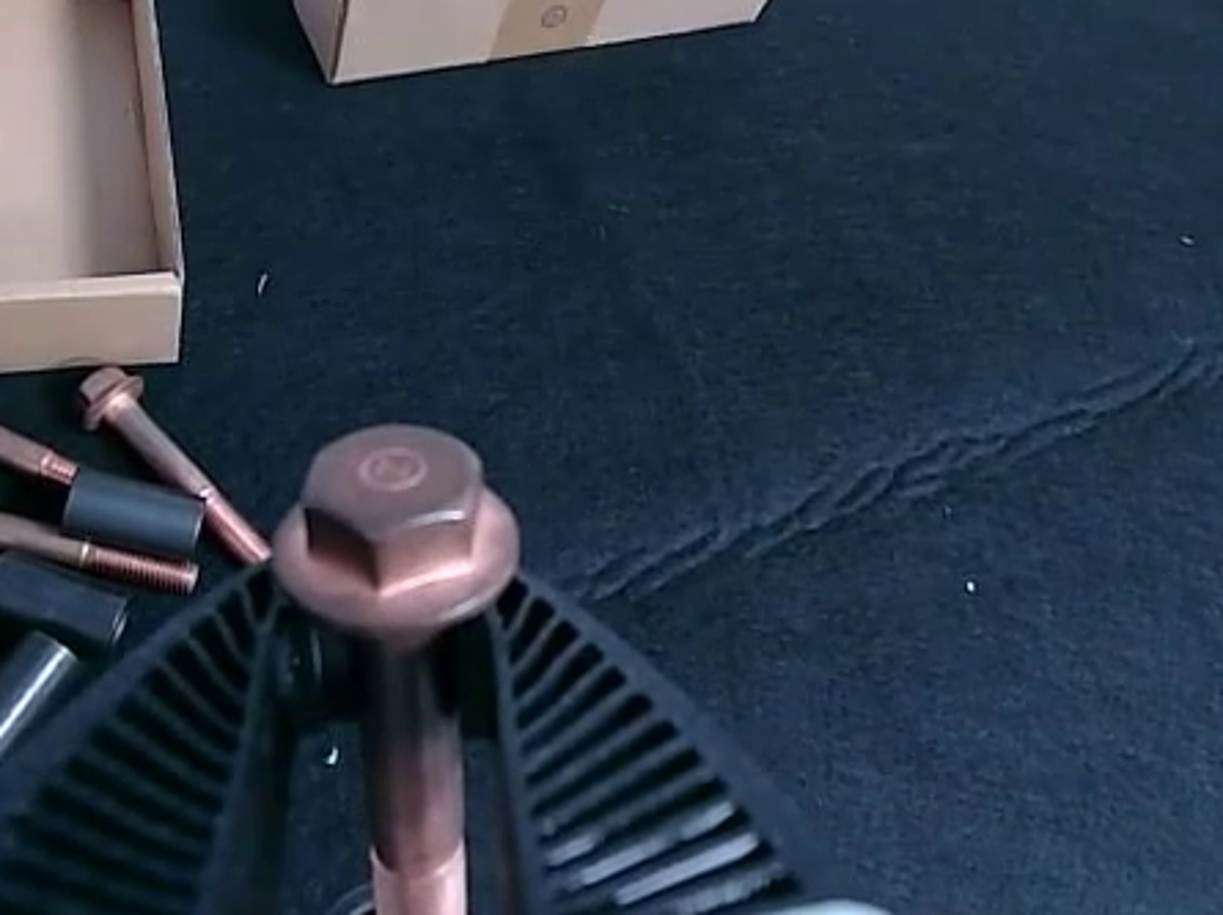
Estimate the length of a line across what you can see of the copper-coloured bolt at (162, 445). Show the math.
Physical span ≈ 5.6 cm
Edges: (87, 380), (246, 519)
Span in the image = sqrt((246 - 87)^2 + (519 - 380)^2) = 211 px
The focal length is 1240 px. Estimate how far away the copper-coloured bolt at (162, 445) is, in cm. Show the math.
Distance from the camera = focal length * physical span / span in the image = 1240 * 5.6 / 211 = 32.9 cm
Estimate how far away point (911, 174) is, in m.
0.472
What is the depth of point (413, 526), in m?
0.111
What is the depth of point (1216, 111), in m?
0.536
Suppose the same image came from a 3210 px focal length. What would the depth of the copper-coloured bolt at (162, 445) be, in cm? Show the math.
Distance from the camera = focal length * physical span / span in the image = 3210 * 5.6 / 211 = 85.2 cm
